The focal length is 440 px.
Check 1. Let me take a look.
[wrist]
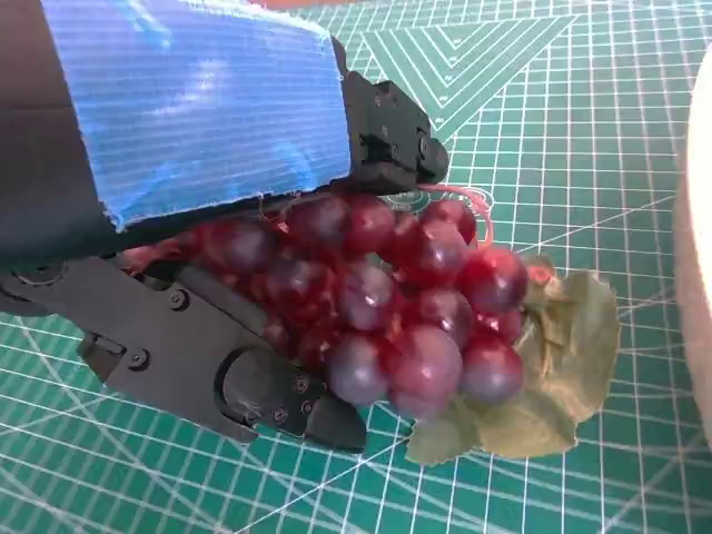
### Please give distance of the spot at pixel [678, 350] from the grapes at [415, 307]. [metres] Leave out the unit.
0.088

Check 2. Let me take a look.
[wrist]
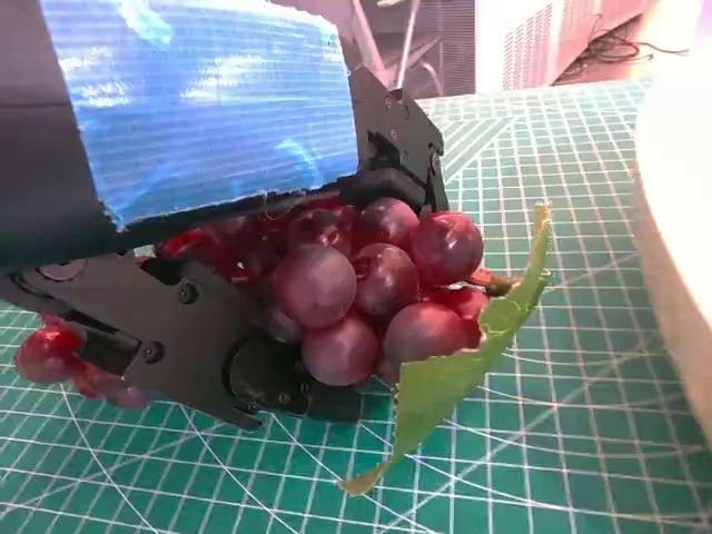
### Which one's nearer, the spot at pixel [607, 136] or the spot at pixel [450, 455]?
spot at pixel [450, 455]

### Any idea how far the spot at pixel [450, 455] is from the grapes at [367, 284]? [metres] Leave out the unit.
0.057

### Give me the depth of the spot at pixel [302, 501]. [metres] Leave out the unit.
0.120

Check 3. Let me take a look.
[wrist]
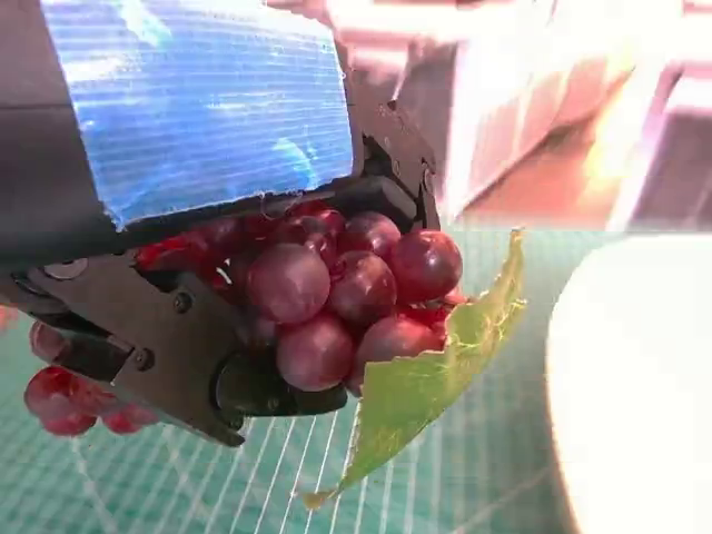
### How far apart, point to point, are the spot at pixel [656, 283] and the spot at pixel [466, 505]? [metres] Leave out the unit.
0.151

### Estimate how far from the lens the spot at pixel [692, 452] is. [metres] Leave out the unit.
0.181

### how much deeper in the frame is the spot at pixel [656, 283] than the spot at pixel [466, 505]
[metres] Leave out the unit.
0.052

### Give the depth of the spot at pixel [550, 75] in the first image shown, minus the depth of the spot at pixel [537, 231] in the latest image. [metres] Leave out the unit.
-0.122

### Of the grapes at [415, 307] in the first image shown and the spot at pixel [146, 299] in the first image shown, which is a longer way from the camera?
grapes at [415, 307] in the first image shown

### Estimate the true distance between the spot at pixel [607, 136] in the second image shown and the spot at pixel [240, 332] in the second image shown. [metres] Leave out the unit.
0.235

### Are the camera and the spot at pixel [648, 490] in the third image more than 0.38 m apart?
no

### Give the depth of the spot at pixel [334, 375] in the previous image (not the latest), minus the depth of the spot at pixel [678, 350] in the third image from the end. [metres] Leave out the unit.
-0.034

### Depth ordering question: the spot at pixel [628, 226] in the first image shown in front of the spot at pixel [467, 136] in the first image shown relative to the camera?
yes

